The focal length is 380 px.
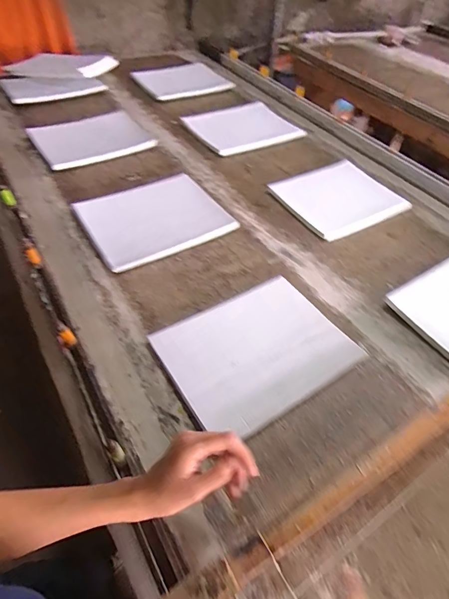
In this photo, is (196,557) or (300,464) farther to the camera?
(300,464)

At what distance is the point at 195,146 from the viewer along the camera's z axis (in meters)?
1.000

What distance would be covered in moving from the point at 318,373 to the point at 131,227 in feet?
1.570

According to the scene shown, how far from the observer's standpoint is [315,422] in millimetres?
521

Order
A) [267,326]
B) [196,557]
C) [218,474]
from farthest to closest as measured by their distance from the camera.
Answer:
[267,326] > [196,557] > [218,474]

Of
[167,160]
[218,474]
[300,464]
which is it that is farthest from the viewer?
[167,160]

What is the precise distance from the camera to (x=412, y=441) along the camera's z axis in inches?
18.73

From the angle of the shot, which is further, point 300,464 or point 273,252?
point 273,252

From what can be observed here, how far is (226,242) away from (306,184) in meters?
0.276

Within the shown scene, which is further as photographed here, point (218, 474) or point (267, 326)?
point (267, 326)

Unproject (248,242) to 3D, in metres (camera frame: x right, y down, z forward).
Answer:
(0.048, -0.115, 0.763)

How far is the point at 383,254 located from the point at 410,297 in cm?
12.4

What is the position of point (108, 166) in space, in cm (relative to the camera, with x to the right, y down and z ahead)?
(-28.6, -32.6, 92.9)

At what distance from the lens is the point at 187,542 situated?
42.8 centimetres

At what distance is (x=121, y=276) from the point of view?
68.2 centimetres

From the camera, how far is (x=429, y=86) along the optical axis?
1418 mm

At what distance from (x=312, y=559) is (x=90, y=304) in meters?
0.487

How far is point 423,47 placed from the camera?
189.7 centimetres

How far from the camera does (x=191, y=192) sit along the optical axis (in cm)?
80.8

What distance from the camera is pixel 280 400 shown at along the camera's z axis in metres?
0.537

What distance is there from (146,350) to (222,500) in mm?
244

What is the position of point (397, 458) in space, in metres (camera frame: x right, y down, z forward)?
(0.213, 0.196, 0.463)

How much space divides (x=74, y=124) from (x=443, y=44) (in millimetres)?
1907
